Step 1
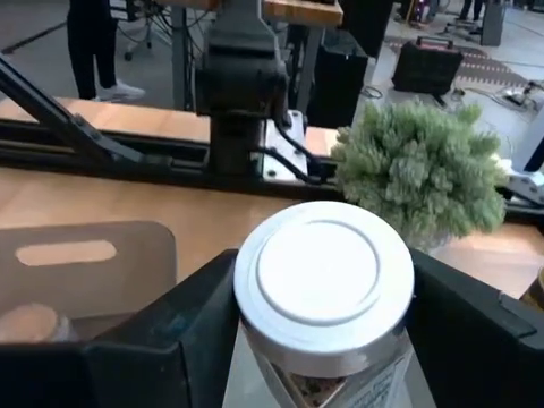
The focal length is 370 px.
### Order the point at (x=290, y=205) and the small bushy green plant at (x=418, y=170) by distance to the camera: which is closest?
the small bushy green plant at (x=418, y=170)

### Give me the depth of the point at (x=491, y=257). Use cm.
about 38.2 cm

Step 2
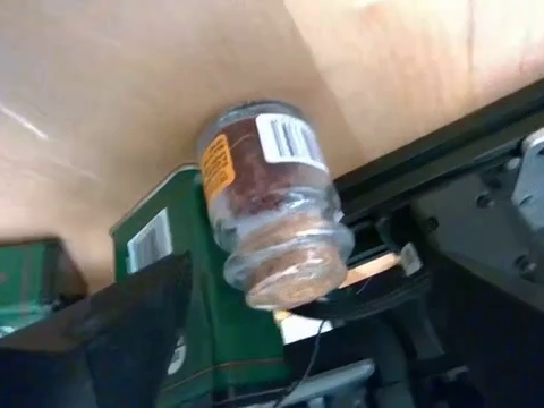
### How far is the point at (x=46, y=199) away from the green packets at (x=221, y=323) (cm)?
about 8.0 cm

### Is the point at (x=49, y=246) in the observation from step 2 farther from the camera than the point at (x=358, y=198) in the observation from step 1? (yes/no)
no

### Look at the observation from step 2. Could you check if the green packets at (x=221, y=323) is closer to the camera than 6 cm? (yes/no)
no

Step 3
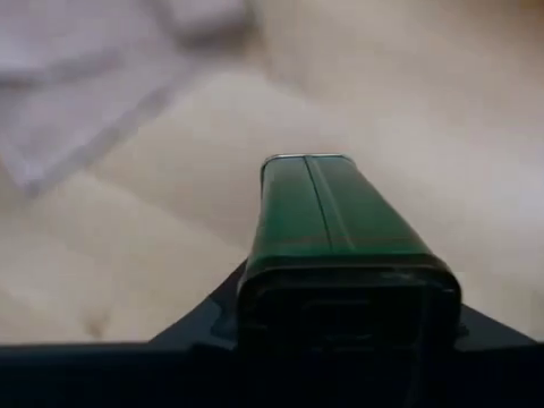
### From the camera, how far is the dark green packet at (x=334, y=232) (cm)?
about 6.8 cm

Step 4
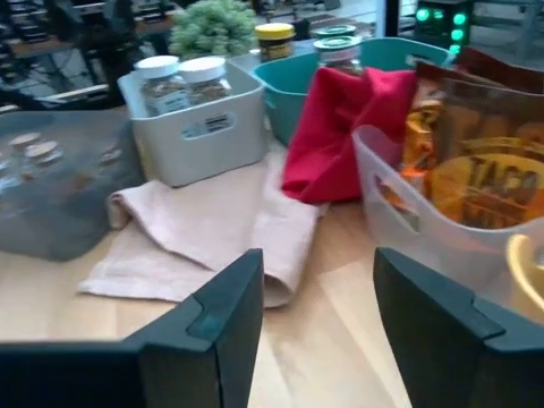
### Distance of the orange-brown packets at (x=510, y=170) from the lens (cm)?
about 18.8 cm

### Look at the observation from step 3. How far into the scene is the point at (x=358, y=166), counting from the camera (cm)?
about 22.0 cm

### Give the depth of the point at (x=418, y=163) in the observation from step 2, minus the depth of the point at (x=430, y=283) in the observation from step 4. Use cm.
7.7 cm

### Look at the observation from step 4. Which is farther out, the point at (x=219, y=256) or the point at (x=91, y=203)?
the point at (x=91, y=203)

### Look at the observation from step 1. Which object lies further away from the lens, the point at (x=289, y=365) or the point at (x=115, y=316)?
the point at (x=115, y=316)

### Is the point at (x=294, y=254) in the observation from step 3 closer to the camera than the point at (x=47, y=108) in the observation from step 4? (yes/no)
yes

